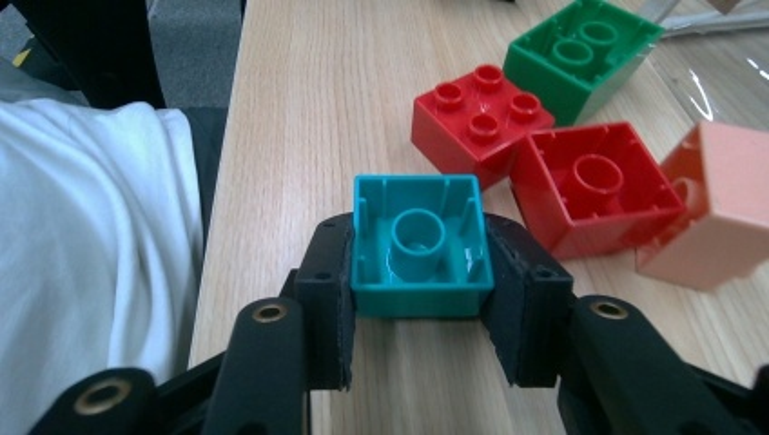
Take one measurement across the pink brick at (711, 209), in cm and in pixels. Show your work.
Physical span ≈ 4.4 cm
Endpoints: (695, 289), (728, 125)
Apparent span = √((728 − 695)² + (289 − 125)²) = 167 px
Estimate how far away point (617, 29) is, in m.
0.140
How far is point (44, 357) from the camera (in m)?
0.119
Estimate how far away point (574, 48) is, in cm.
13.3
